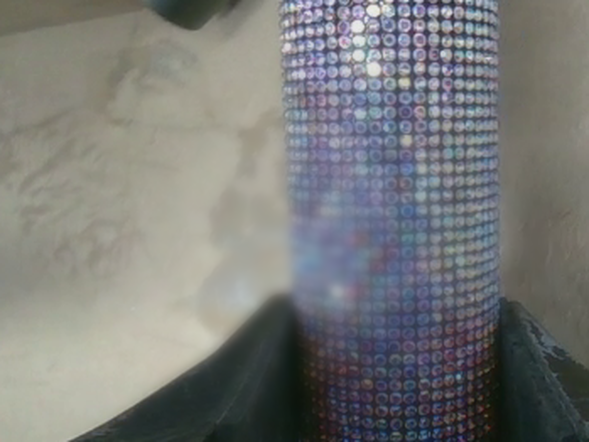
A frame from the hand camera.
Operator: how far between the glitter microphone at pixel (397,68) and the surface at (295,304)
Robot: 4.5 cm
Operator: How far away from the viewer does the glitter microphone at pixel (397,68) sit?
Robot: 11.1 cm
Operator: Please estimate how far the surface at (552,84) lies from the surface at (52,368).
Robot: 22.1 cm
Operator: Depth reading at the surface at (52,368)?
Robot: 29.6 cm
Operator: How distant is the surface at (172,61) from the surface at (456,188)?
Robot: 14.8 cm
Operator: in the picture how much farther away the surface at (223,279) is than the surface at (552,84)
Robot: 7.3 cm
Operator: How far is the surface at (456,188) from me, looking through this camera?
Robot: 11.5 cm
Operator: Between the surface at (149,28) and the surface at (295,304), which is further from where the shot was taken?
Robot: The surface at (149,28)
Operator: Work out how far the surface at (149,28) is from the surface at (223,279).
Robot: 8.5 cm
